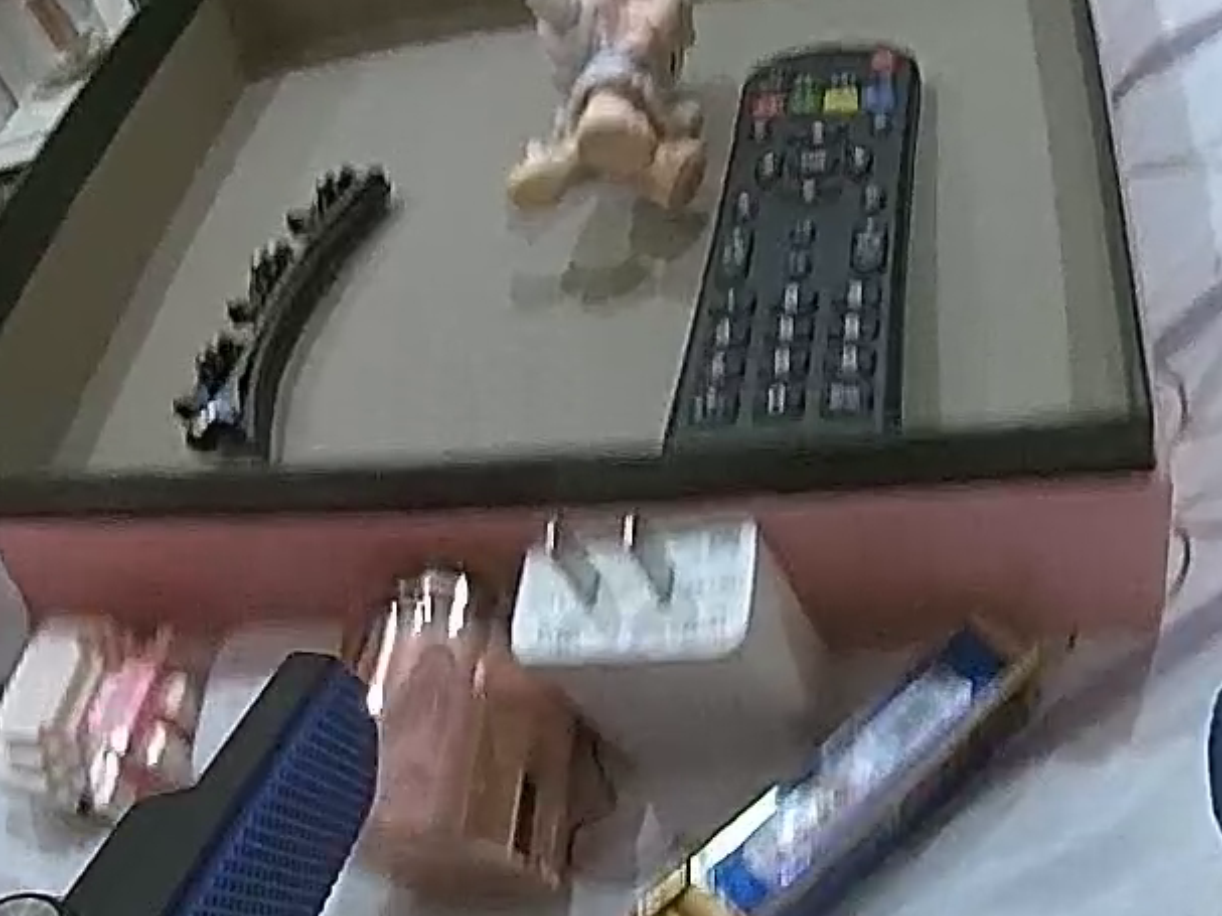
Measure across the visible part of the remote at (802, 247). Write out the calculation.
Real size ~ 4.3 cm
Edges: (711, 242), (906, 254)
Apparent size = sqrt((906 - 711)**2 + (254 - 242)**2) = 195 px
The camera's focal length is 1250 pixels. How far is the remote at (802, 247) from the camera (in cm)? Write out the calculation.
Distance = focal length * real size / apparent size = 1250 * 4.3 / 195 = 27.6 cm
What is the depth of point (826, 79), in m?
0.31
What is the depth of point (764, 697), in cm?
19.2
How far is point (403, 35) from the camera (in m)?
0.39
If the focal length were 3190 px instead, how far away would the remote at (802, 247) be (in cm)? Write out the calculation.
Distance = focal length * real size / apparent size = 3190 * 4.3 / 195 = 70.3 cm
